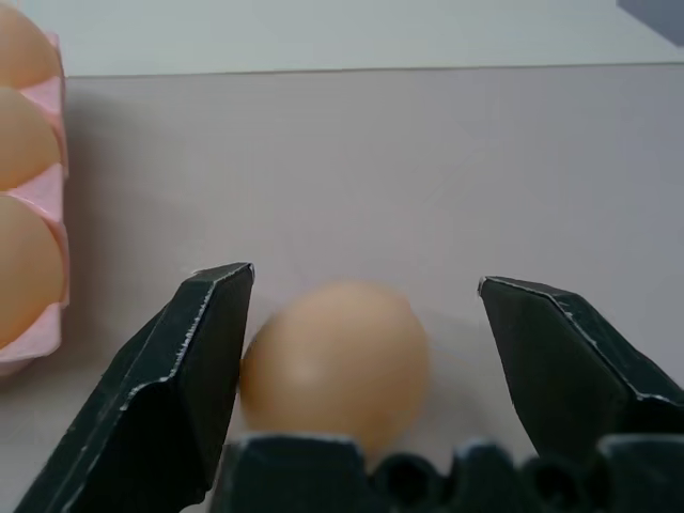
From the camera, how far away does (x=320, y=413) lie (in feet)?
0.260

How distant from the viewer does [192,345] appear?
0.062 metres

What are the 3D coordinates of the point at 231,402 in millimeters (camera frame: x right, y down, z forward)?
(-20, 28, 81)

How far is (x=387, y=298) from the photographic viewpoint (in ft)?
0.320

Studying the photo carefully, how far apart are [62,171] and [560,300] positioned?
0.133m

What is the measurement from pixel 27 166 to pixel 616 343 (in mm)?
143

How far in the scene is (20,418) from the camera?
0.101 m

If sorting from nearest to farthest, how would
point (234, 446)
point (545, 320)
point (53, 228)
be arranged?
1. point (234, 446)
2. point (545, 320)
3. point (53, 228)

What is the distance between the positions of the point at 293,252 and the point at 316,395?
7.1 centimetres

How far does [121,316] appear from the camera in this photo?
116mm

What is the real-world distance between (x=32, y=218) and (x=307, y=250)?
0.077 m

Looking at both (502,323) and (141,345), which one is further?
(502,323)

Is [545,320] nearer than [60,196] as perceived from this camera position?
Yes

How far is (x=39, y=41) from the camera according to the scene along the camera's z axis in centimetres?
14.8

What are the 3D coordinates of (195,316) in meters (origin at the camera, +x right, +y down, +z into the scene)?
(-0.022, 0.010, 0.067)

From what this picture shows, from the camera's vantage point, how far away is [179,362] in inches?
2.33

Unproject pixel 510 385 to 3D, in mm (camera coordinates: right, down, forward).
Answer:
(36, 27, 88)

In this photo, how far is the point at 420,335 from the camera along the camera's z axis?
0.096 m

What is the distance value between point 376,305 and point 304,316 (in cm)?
1.6

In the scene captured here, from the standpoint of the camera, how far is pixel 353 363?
0.272 ft

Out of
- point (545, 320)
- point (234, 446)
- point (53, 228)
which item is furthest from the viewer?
point (53, 228)
